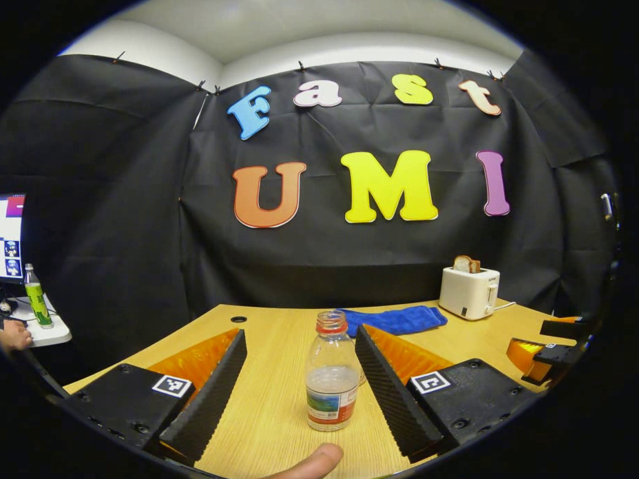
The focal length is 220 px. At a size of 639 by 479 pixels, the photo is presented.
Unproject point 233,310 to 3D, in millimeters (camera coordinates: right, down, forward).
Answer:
(-282, 267, 645)

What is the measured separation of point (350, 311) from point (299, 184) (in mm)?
503

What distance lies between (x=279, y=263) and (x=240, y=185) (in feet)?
1.195

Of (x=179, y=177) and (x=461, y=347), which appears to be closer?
(x=461, y=347)

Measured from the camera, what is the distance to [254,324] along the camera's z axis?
0.544 m

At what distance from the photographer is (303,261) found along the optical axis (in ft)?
2.296

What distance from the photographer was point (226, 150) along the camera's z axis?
792 mm

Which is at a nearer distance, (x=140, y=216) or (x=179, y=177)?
(x=140, y=216)

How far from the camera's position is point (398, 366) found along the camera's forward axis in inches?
3.68

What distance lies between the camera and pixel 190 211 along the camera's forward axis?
72.9 cm

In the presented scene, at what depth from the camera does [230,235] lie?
0.728 m

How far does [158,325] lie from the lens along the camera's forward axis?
562 mm

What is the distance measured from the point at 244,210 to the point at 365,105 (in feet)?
2.316

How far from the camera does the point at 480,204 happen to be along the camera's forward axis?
0.644 metres

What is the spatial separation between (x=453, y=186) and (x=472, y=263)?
320 millimetres

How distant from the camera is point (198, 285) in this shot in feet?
2.415

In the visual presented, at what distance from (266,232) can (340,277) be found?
11.88 inches

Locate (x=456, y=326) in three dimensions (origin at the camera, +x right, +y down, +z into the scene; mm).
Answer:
(385, 271, 473)

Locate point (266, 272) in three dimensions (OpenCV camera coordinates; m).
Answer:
(-0.180, 0.129, 0.713)

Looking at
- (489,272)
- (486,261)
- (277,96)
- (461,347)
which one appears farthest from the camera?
(277,96)

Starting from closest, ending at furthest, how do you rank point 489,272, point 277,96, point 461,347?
point 461,347, point 489,272, point 277,96

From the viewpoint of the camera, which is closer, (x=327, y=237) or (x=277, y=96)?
(x=327, y=237)

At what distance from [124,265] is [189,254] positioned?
27.0 cm
